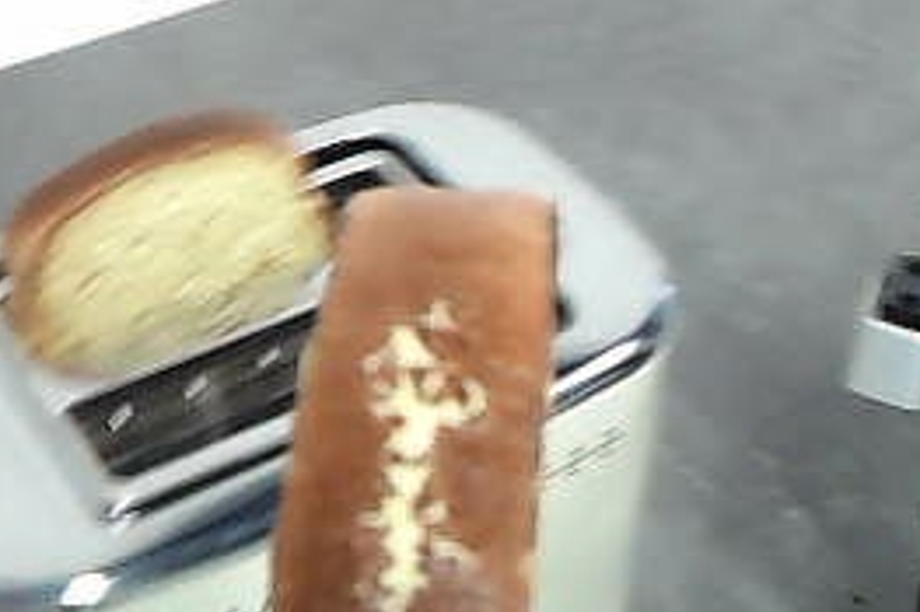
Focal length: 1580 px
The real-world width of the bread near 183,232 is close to 6.6 cm.
